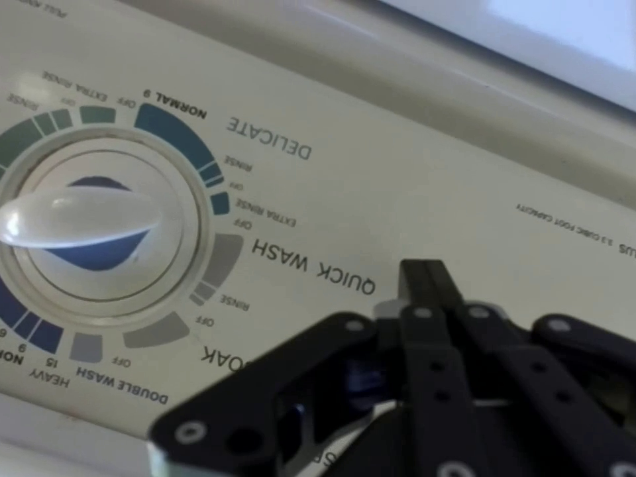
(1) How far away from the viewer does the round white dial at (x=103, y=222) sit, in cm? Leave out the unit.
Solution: 14.5
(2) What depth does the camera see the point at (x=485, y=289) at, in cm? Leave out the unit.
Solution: 18.5
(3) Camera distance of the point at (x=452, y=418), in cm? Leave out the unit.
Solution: 8.0
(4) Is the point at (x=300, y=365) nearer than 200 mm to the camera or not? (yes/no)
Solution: yes
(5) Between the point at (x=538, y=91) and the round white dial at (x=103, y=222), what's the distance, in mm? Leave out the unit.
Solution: 173
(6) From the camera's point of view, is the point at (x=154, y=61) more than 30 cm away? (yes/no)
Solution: no
